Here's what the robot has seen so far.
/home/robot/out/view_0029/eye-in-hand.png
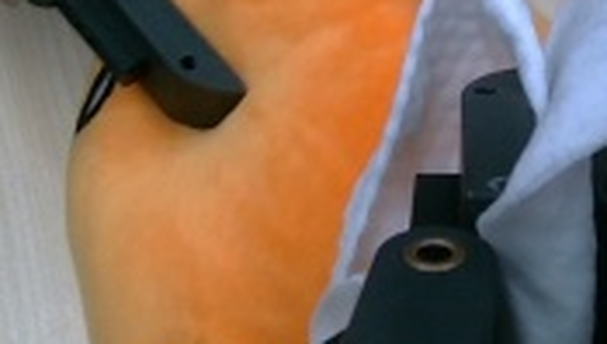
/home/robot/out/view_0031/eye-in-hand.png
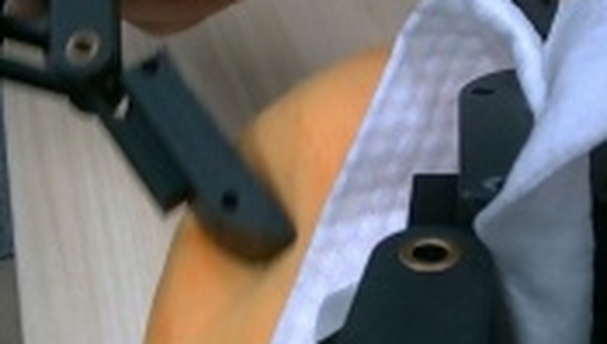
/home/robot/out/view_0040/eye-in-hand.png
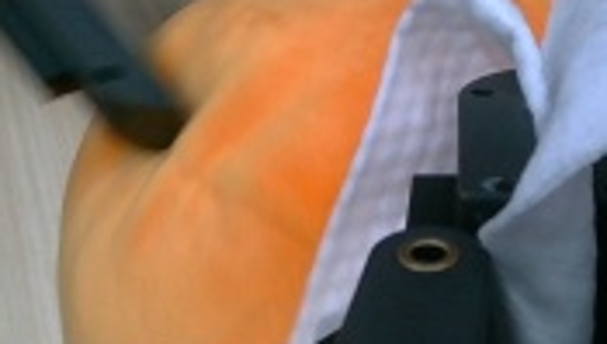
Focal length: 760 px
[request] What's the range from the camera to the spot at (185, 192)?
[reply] 10.6 centimetres, roughly.
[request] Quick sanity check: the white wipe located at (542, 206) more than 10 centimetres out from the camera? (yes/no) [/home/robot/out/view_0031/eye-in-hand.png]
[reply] No
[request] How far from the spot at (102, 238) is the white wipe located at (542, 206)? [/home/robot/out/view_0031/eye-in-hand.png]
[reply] It comes to 20.6 centimetres.
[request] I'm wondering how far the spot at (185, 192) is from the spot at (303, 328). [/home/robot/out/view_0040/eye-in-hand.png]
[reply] Approximately 2.5 centimetres.
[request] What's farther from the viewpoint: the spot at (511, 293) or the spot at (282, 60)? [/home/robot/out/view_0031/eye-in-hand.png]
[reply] The spot at (282, 60), by depth.
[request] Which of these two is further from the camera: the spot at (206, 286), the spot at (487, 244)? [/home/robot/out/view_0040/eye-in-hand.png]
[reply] My answer is the spot at (206, 286).
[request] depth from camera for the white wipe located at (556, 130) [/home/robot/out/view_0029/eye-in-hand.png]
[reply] Close to 7.4 centimetres.
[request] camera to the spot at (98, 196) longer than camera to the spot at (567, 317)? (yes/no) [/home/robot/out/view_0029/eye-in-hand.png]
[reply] Yes
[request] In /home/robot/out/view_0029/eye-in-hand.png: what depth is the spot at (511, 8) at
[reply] Its depth is about 9.6 centimetres.
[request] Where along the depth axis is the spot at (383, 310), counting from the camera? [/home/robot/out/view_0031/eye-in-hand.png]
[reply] Close to 6.3 centimetres.
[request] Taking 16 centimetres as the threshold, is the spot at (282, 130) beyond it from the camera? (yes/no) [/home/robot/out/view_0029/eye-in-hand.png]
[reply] No
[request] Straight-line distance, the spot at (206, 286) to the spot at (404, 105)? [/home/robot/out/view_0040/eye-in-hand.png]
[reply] Somewhere around 3.4 centimetres.
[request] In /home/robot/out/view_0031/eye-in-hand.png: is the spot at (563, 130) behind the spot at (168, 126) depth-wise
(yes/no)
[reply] No
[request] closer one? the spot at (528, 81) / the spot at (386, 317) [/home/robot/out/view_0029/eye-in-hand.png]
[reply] The spot at (386, 317) is closer to the camera.
